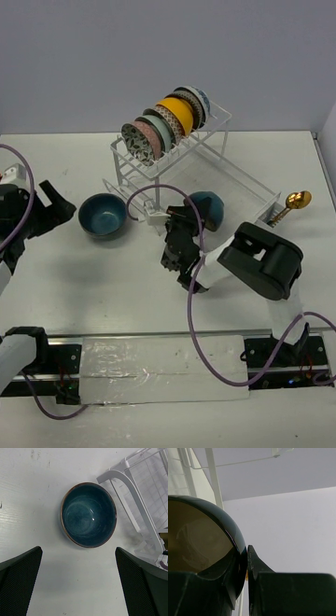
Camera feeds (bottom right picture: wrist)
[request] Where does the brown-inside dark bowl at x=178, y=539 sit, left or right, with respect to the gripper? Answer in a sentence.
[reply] I'm going with left.
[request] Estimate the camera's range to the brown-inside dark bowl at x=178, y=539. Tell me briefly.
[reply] Somewhere near 6.2 in.
